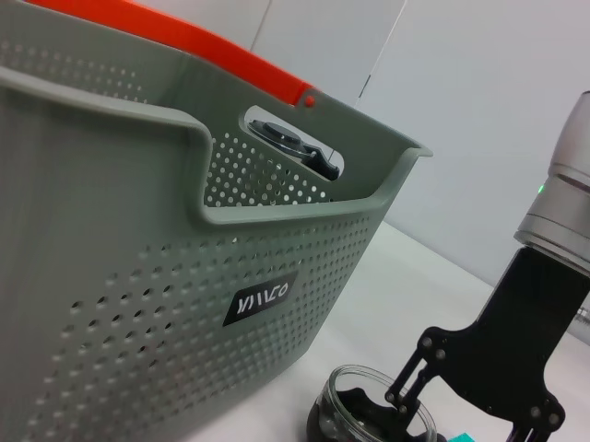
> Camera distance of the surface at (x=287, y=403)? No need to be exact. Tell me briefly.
About 0.40 m.
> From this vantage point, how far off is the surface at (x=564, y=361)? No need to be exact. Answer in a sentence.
I'd estimate 0.72 m.
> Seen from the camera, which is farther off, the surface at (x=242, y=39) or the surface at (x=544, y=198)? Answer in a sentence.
It's the surface at (x=242, y=39).
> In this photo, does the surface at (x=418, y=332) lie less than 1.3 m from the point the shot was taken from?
Yes.
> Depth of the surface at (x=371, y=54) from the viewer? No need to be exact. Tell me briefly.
Estimated at 0.96 m.
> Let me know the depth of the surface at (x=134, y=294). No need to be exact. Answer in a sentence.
It's 0.21 m away.
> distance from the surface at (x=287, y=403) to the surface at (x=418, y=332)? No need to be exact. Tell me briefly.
Looks like 0.25 m.
